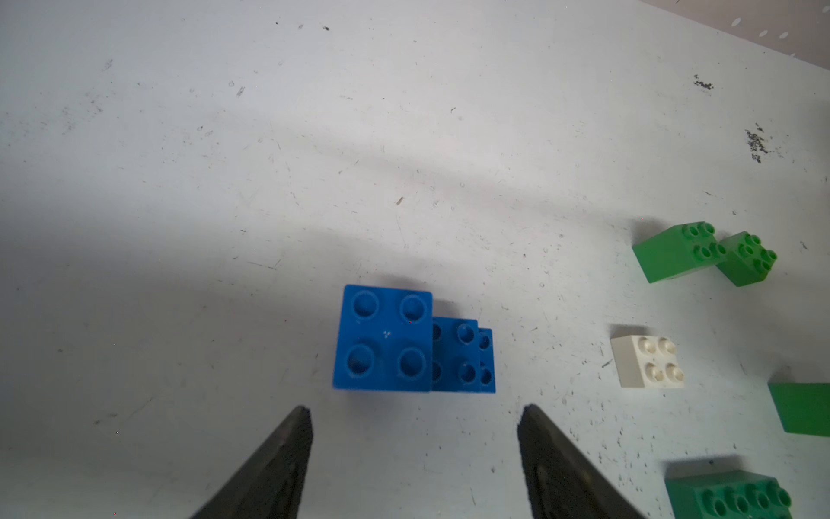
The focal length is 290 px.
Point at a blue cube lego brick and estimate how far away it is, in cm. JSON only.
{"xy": [384, 339], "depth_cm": 9.4}
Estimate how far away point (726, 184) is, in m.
0.30
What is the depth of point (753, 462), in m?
0.20
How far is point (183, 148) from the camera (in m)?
0.21
